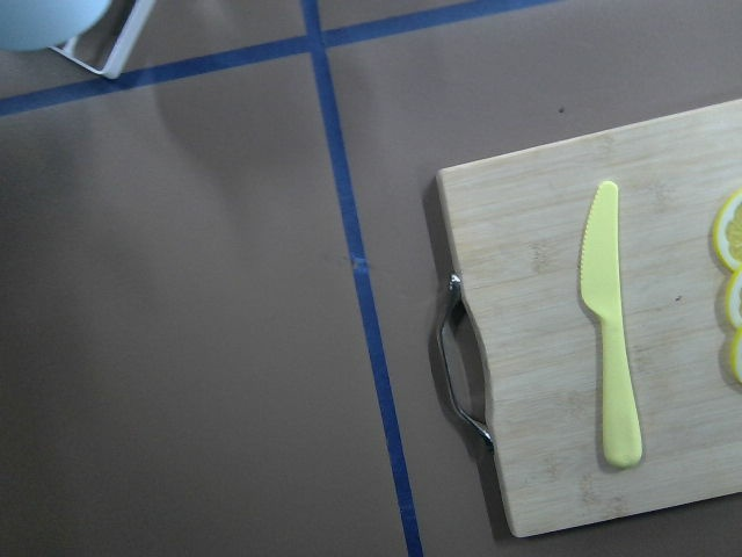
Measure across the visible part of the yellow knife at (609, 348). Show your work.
Real span ≈ 16.5 cm
Opposite edges: (595, 195), (620, 466)
Apparent span = √((620 − 595)² + (466 − 195)²) = 272 px
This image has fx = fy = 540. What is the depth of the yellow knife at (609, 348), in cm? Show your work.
Distance from the camera = focal length × real span / apparent span = 540 × 16.5 / 272 = 32.8 cm
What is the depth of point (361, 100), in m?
0.319
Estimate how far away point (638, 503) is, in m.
0.333
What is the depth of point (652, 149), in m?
0.309
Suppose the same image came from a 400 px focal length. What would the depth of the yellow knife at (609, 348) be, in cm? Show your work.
Distance from the camera = focal length × real span / apparent span = 400 × 16.5 / 272 = 24.3 cm
